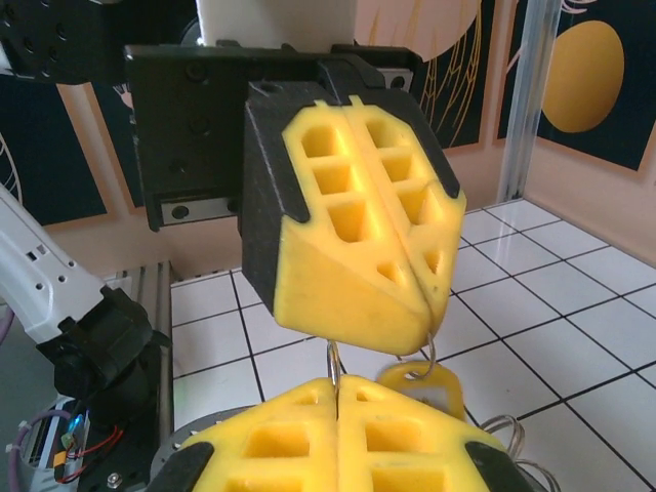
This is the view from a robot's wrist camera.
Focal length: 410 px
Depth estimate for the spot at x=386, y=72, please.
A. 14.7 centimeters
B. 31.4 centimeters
A
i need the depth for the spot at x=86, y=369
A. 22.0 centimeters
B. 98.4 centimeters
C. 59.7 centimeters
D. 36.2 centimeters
D
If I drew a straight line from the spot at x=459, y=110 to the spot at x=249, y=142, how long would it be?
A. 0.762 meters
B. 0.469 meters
A
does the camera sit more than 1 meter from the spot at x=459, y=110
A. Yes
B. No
B
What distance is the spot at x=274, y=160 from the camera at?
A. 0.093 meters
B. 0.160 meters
A
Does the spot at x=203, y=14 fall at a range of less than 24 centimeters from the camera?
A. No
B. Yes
B
